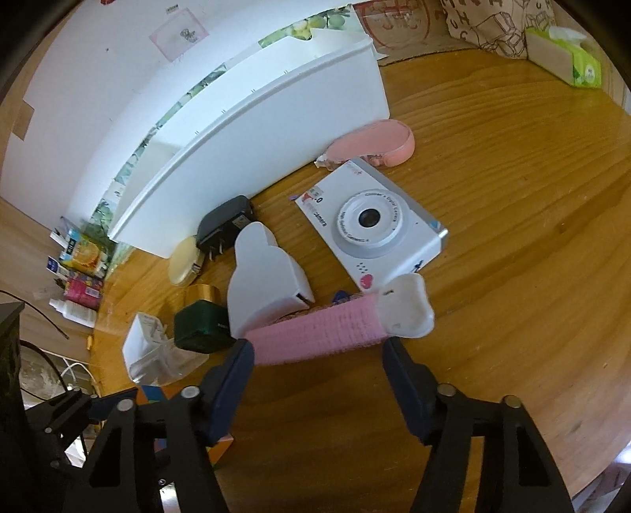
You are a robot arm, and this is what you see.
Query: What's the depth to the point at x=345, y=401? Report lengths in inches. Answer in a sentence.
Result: The point at x=345, y=401 lies at roughly 5 inches from the camera.
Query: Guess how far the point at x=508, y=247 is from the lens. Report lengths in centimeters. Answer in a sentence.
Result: From the lens, the point at x=508, y=247 is about 11 centimeters away.
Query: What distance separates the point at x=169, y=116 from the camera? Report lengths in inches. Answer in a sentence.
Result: From the viewpoint of this photo, the point at x=169, y=116 is 11 inches away.
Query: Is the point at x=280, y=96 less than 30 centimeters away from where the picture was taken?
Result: Yes.
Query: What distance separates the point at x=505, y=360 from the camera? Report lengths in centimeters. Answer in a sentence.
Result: The point at x=505, y=360 appears at a camera distance of 9 centimeters.
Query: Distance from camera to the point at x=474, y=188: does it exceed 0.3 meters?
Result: No.
